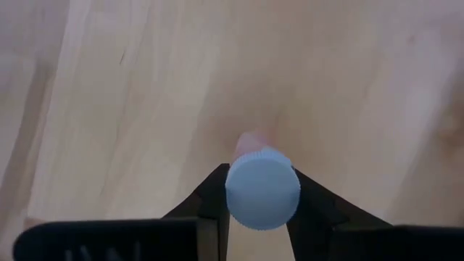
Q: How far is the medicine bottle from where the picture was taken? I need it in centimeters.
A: Around 8.2 cm.
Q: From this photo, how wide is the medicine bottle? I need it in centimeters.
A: Around 2.5 cm.
